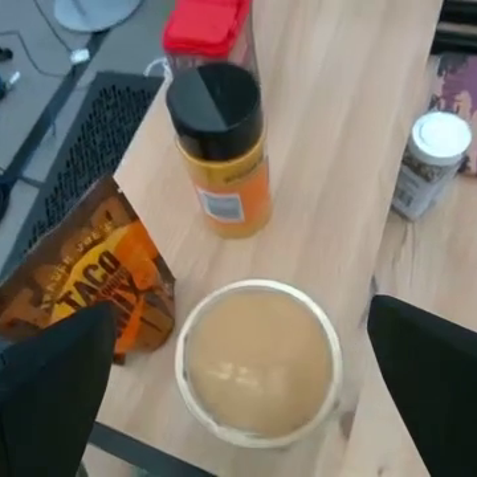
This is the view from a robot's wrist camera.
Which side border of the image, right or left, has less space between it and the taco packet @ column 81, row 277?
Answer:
left
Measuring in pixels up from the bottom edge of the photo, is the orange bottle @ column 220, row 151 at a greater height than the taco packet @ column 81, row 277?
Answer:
yes
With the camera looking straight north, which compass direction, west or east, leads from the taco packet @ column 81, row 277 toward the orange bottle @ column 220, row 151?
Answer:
east
